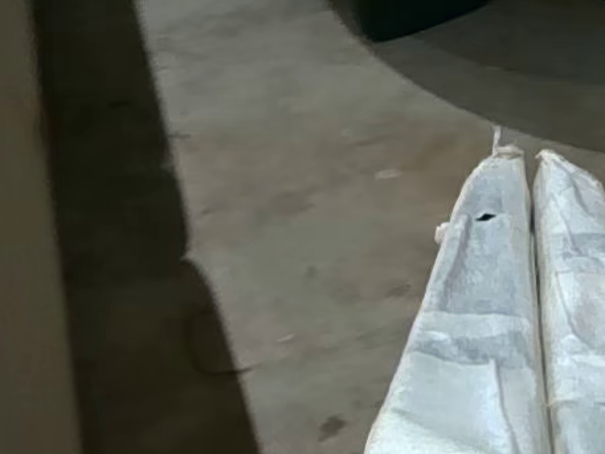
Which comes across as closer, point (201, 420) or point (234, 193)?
point (201, 420)

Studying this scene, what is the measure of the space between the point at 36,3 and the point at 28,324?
924mm

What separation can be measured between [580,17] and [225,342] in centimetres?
73.7

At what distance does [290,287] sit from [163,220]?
0.612 feet

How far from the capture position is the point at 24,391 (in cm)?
49.4

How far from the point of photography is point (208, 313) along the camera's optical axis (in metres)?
0.939

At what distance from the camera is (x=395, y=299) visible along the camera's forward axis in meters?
0.924

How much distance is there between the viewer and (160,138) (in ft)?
3.727

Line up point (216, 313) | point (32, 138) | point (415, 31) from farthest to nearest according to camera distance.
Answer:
point (415, 31) > point (216, 313) > point (32, 138)

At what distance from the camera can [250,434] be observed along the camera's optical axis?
0.836 meters

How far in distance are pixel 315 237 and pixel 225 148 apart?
0.193 m

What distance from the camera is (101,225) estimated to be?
3.410 ft

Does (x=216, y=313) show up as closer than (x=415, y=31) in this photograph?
Yes

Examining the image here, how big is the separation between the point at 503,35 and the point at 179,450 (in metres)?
0.753

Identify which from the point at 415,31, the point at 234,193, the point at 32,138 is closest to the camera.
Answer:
the point at 32,138

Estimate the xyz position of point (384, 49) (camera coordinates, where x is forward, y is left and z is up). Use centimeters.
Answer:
(122.7, -12.1, 25.4)

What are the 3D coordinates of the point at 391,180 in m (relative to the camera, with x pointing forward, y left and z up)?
(1.048, -0.111, 0.056)

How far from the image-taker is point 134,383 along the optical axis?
889 millimetres

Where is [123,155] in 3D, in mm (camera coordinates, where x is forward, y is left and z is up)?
(1118, 216, 89)

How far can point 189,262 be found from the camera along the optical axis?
990mm

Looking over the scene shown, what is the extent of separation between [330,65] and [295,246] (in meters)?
0.337

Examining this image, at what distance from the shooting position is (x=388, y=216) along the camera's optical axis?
3.307ft

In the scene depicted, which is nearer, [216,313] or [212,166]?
[216,313]
